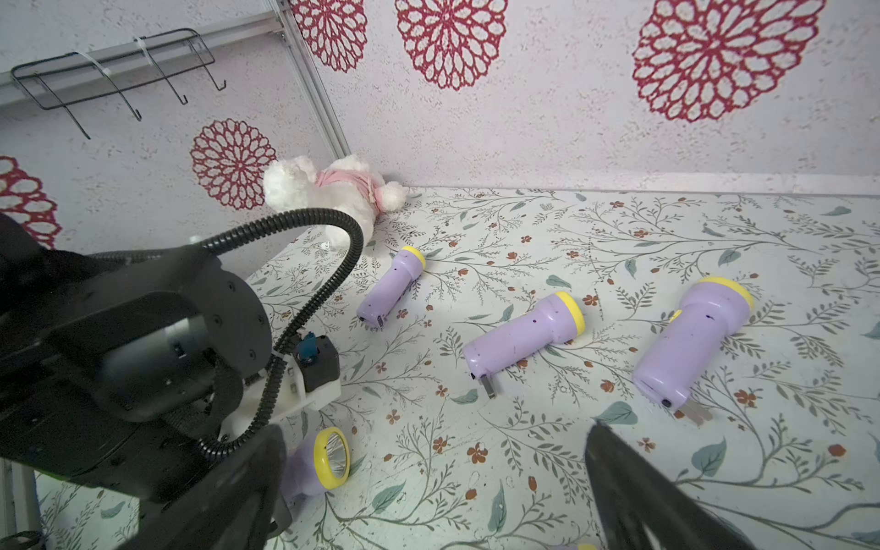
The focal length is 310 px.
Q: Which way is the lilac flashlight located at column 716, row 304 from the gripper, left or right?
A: right
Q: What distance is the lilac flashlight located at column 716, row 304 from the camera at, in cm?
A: approximately 26.4 centimeters
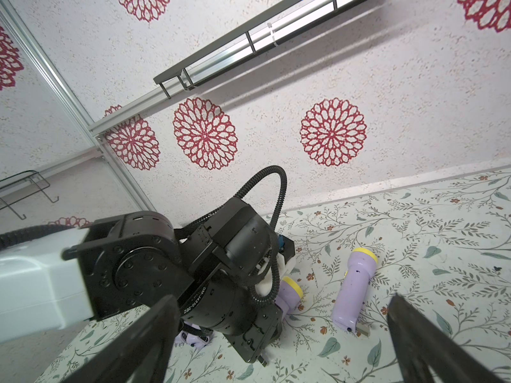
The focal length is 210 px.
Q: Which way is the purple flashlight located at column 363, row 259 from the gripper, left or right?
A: right
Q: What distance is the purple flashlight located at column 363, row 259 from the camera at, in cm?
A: approximately 35.8 centimeters
